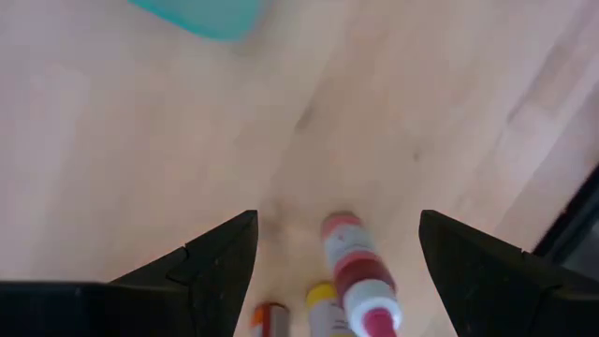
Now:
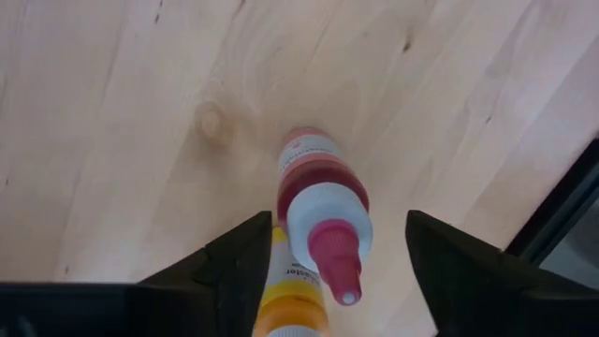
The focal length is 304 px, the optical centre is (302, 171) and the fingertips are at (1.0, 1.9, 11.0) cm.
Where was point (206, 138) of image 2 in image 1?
[266, 222]
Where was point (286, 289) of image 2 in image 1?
out of view
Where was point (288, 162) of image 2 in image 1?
[338, 254]
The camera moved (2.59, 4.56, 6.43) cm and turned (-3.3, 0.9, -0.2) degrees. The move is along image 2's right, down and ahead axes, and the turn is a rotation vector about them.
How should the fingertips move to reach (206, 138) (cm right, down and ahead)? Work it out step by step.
Match in image 1: (266, 222)
Lens distortion: small
Corrected for the turn = (266, 222) rotated by (3.3, -0.9, 0.2) degrees = (261, 204)
Parallax in y = 204 - 138 = 66 px
Pixels from centre = 204 - 171 = 33 px
Depth = (focal length × move down - pixels from centre × move ahead) / parallax = (304 × 4.56 - 33 × 6.43) / 66 = (1386.24 - 212.19) / 66 = 1174.05 / 66 = 17.8 cm
Right of the camera = (x - centre x) × depth / focal length = (206 - 302) × 17.8 / 304 = -5.6 cm
Down from the camera = (y - centre y) × depth / focal length = (138 - 171) × 17.8 / 304 = -1.9 cm
From the fingertips = (right, down, depth) - fingertips = (-5.6, -1.9, 17.8) - (1.0, 1.9, 11.0) = (-6.6, -3.8, 6.8) cm
If I closed now, would that point be between the fingertips? no
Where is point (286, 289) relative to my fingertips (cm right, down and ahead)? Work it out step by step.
Match in image 1: out of view, so can't triangulate
Estimated depth ≈ 14.4 cm
Right of the camera = (x - centre x) × depth / focal length = (286 - 302) × 14.4 / 304 = -0.8 cm
Down from the camera = (y - centre y) × depth / focal length = (289 - 171) × 14.4 / 304 = 5.6 cm
From the fingertips = (right, down, depth) - fingertips = (-0.8, 5.6, 14.4) - (1.0, 1.9, 11.0) = (-1.8, 3.7, 3.4) cm
If I closed now, would that point be between the fingertips? no
